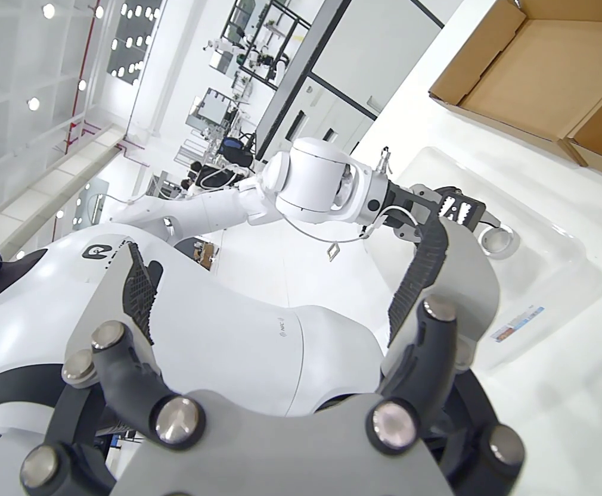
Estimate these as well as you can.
Depth comparison of the spot at [106, 168] and the spot at [226, 143]: the farther is the spot at [106, 168].
From where the picture was taken, the spot at [53, 218] is about 4.45 meters away.
The additional distance from the camera to the spot at [42, 264], beyond the spot at [580, 390], is 0.06 meters.
The spot at [106, 168] and the spot at [226, 143] sit about 3.56 meters from each other.
The spot at [53, 218] lies at a distance from the spot at [42, 264] of about 5.62 meters.
Looking through the camera, the spot at [86, 12] is about 3.69 meters away.
Measured from the camera, the spot at [74, 189] is 4.52 meters away.
